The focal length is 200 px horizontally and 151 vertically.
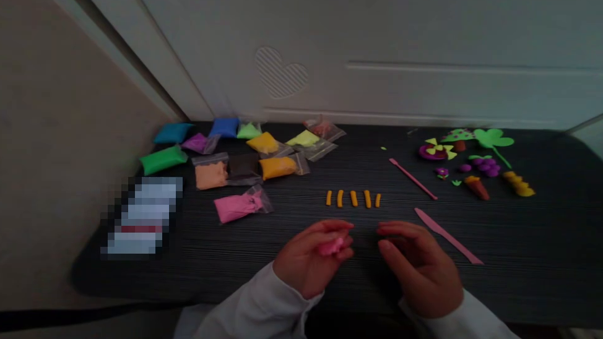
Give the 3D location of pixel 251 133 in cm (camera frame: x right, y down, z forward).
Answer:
(-9.3, -8.8, 36.5)

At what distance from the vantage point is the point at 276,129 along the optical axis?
0.42 metres

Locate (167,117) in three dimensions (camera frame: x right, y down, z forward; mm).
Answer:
(-253, -129, 378)

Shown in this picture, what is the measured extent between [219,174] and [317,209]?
0.17m

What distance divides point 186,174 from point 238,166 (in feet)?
0.30

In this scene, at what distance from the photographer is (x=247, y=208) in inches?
10.57

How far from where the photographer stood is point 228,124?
1.214 ft

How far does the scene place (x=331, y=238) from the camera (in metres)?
0.20

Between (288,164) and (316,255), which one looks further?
(288,164)

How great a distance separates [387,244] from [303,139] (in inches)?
9.95

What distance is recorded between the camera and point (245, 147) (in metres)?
0.34

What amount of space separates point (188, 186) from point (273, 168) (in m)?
0.14

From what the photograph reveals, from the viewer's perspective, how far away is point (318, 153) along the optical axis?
33.2cm

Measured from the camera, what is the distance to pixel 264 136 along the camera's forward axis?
358mm

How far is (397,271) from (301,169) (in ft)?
0.67

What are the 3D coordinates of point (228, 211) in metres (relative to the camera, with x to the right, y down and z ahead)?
(-0.097, 0.075, 0.260)

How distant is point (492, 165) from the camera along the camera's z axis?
0.31m

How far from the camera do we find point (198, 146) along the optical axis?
335mm

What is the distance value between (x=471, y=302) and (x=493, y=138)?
36.2 centimetres

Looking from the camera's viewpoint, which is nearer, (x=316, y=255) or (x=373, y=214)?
(x=316, y=255)
